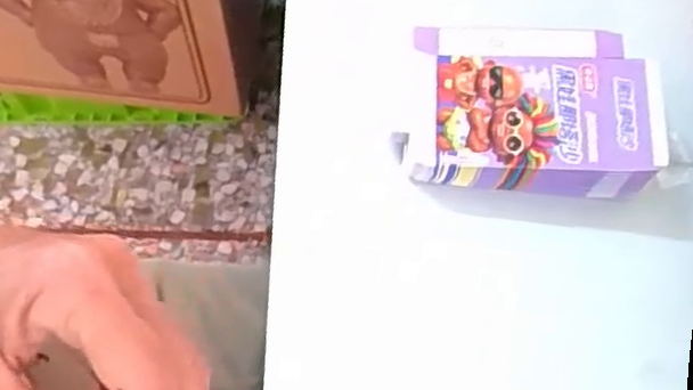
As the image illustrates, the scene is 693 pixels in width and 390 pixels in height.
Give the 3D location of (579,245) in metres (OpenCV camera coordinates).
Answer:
(0.126, 0.027, 0.399)

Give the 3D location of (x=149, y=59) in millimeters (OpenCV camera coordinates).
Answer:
(-230, -158, 862)

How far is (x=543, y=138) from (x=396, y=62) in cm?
9.4

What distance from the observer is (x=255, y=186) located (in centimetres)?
110.6

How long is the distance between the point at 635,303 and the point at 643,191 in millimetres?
63

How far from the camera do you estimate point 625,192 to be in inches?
15.92

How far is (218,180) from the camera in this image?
1.108 m

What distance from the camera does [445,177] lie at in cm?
40.5

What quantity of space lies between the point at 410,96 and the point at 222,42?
1.583 feet

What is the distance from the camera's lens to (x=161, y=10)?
0.778m

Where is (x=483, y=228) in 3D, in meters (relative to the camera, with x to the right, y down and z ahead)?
(0.075, 0.018, 0.404)

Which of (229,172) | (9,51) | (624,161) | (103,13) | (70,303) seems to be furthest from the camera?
(229,172)

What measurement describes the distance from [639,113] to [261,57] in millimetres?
846

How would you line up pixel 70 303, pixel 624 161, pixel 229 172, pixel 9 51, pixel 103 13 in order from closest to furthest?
pixel 70 303
pixel 624 161
pixel 103 13
pixel 9 51
pixel 229 172

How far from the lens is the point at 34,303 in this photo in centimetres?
21.8

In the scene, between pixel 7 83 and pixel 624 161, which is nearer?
pixel 624 161

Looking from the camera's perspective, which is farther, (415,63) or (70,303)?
(415,63)

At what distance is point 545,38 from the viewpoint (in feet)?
1.335

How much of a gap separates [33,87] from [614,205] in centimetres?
77.9

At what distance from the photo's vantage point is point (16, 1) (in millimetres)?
790

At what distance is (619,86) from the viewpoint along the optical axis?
39.4 cm

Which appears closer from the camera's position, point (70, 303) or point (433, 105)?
point (70, 303)

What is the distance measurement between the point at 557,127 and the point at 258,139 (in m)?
0.797
